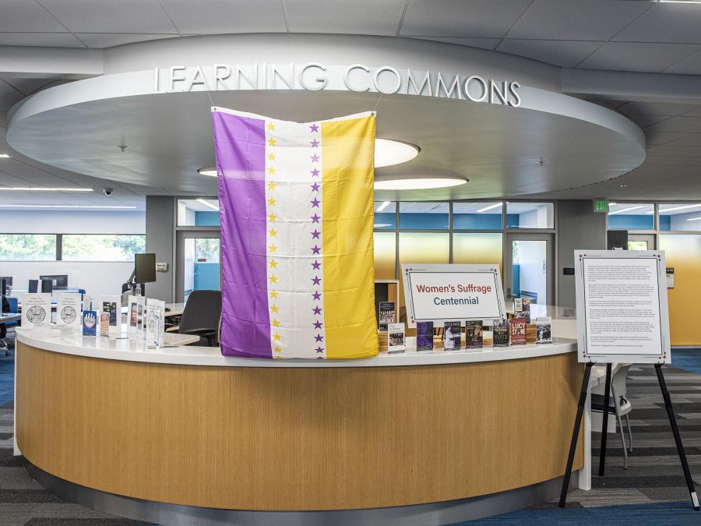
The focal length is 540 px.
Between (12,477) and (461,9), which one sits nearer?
(461,9)

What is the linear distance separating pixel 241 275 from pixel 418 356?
113 centimetres

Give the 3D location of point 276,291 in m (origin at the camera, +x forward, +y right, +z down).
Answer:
(2.76, -0.38, 0.14)

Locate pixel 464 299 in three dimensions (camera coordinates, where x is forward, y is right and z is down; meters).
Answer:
(3.65, 0.77, 0.25)

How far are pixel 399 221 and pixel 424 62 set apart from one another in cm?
713

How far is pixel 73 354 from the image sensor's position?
3.41 m

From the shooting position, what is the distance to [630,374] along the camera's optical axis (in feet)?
26.8

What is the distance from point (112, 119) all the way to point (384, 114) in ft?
7.07

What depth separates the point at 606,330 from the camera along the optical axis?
349 centimetres

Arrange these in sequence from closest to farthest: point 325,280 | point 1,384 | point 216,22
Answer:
point 325,280 → point 216,22 → point 1,384

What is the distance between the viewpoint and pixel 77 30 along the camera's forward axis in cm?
343

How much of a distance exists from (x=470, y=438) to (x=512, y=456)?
13.0 inches

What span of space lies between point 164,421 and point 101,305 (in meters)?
1.20

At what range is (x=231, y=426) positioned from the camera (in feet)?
10.0

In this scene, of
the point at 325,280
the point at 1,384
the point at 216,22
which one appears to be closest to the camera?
the point at 325,280

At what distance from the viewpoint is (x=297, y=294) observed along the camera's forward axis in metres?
2.75

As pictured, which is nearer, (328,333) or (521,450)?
(328,333)

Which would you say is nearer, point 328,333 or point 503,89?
point 328,333

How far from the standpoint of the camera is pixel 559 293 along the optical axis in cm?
1061

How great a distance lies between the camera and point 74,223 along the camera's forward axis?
46.1 feet

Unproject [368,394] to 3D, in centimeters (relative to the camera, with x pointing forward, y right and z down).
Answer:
(308, 10, 75)

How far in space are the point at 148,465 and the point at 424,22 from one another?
3.12 meters

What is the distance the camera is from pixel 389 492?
308 centimetres
